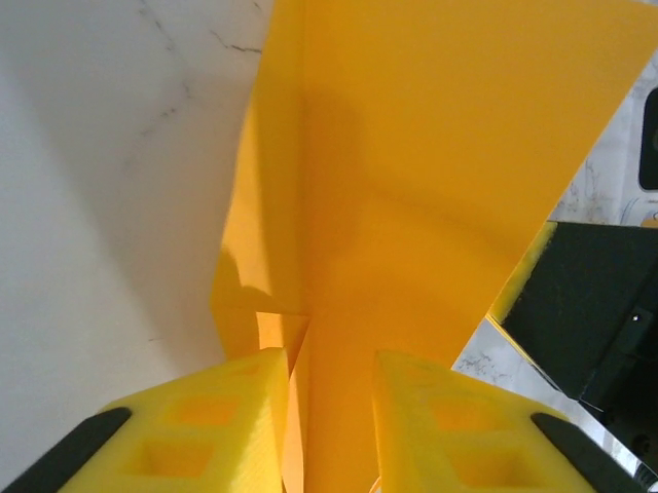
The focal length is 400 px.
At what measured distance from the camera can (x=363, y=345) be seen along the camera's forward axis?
0.353 ft

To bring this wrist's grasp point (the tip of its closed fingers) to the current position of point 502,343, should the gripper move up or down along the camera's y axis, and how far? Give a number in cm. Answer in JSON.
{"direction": "down", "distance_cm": 2.4}

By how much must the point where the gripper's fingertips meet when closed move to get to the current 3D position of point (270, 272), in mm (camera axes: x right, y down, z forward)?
(-16, -22, 14)

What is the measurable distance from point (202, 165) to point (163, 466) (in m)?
0.064

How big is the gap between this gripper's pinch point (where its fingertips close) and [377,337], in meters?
0.017

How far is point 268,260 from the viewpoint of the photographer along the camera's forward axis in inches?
4.28

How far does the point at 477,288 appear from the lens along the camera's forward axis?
0.102 metres

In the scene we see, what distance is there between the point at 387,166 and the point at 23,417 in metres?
0.096

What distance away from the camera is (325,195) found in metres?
0.110

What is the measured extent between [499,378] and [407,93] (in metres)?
0.184

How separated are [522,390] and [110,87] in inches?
10.42

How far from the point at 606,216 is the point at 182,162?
320 millimetres

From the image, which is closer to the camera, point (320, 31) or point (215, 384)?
point (215, 384)

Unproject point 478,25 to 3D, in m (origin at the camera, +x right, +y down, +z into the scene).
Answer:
(0.033, -0.047, 0.086)

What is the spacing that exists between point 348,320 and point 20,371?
0.073 metres

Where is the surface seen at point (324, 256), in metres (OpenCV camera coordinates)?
(-0.001, 0.003, 0.111)

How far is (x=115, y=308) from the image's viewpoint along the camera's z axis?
89 mm

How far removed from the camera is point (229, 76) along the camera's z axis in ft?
0.320

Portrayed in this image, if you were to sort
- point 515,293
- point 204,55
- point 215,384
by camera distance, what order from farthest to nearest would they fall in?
point 515,293 > point 204,55 > point 215,384

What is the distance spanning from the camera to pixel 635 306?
0.389 ft

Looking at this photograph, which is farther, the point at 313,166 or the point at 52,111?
the point at 313,166

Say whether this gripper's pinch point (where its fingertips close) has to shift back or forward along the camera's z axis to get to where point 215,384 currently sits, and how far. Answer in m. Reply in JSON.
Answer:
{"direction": "back", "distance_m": 0.023}

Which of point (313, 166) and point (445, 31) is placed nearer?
point (445, 31)

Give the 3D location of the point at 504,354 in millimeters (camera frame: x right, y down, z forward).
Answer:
(98, 61, 222)

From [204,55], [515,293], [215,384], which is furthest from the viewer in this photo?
[515,293]

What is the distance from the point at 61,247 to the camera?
3.16 inches

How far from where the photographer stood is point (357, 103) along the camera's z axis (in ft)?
0.338
